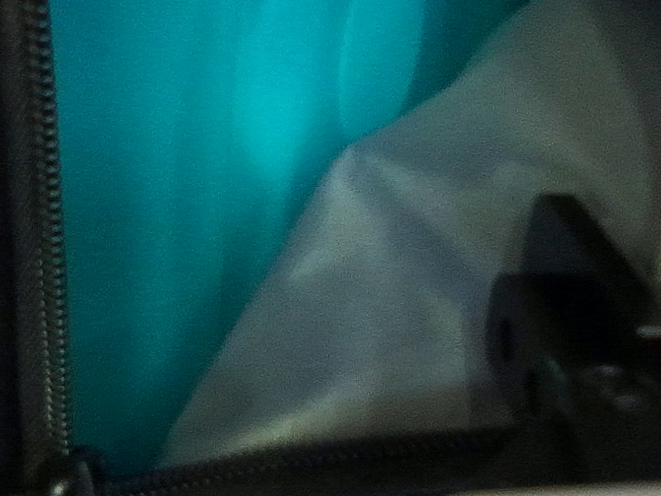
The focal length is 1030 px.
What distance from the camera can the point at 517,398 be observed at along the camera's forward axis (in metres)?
0.144

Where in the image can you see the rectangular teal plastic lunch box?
(162, 97)

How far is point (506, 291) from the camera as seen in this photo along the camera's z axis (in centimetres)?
15.1

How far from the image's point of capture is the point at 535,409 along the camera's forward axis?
13.8cm

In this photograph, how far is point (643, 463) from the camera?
107 mm

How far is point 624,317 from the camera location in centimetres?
12.7
